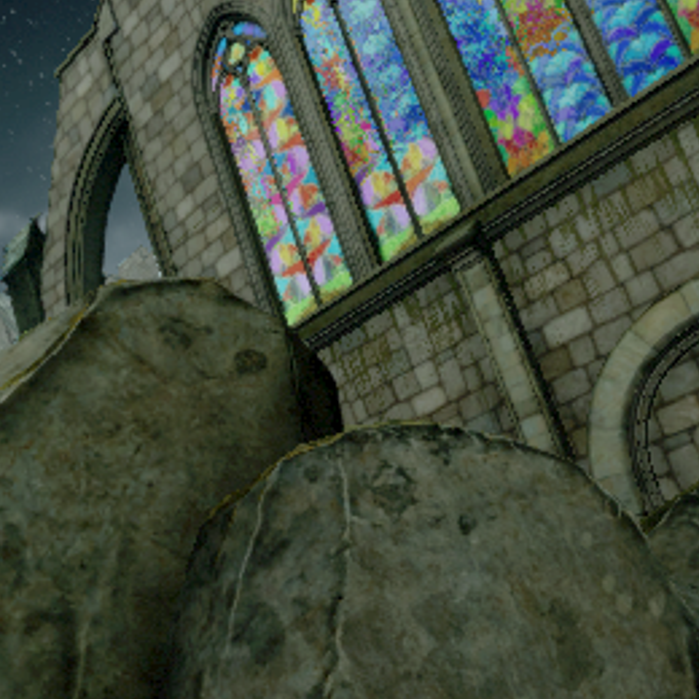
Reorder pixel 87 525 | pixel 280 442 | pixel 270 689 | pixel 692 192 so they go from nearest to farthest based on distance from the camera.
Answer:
pixel 270 689 → pixel 87 525 → pixel 280 442 → pixel 692 192

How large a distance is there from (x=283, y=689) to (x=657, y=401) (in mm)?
11269

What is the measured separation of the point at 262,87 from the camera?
2500 cm

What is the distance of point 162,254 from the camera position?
62.3 ft

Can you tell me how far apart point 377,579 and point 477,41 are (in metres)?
28.7

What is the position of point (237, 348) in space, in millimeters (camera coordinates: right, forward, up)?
(-410, 3157, -4)

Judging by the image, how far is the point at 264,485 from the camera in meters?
2.65

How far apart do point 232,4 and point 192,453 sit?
16914 millimetres

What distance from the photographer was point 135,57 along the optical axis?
1992 centimetres

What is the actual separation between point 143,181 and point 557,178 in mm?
9599

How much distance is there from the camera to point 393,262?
1476cm

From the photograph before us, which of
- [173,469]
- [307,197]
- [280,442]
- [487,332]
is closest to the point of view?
[173,469]

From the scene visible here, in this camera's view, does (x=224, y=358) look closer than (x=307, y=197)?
Yes

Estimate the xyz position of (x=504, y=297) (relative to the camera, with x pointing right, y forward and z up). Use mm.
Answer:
(2137, 13651, 630)

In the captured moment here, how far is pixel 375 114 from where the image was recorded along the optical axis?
1632 centimetres

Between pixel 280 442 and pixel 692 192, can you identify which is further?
pixel 692 192

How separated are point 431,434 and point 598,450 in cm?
1047

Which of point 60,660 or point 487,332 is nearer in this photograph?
point 60,660

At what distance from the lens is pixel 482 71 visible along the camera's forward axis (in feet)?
95.5

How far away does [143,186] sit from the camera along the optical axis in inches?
772

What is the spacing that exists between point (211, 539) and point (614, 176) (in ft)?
38.4

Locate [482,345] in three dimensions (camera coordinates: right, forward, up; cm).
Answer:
(193, 1404, -6)

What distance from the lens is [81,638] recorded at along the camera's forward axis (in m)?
2.55
